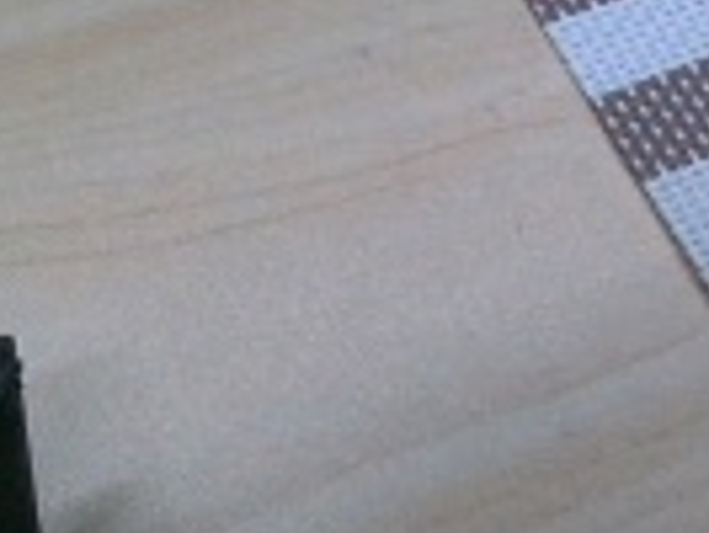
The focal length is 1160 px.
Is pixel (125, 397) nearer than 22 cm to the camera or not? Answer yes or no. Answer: yes
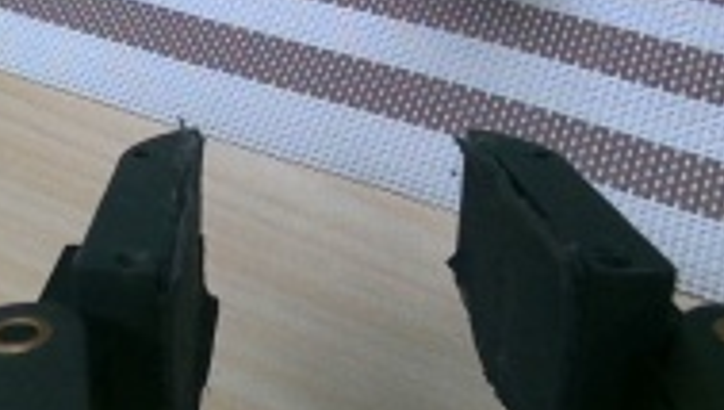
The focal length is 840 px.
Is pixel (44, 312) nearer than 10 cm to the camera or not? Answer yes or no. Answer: yes
